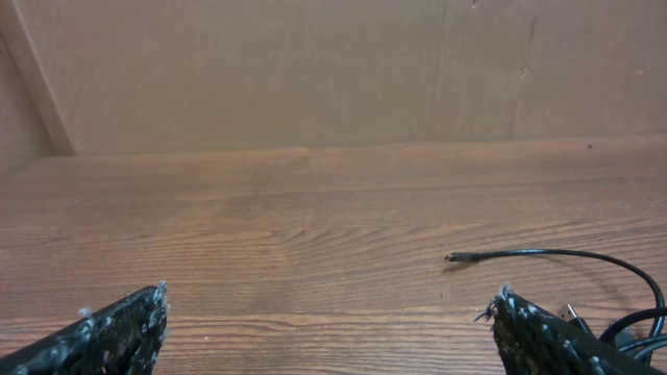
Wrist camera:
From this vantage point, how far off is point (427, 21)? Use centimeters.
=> approximately 53.0 cm
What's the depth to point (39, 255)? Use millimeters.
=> approximately 386 mm
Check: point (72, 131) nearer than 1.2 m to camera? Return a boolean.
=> true
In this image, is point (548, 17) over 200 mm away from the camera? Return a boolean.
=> true
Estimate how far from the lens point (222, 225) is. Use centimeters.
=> approximately 42.1 cm
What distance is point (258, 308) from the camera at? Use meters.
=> approximately 0.307 m
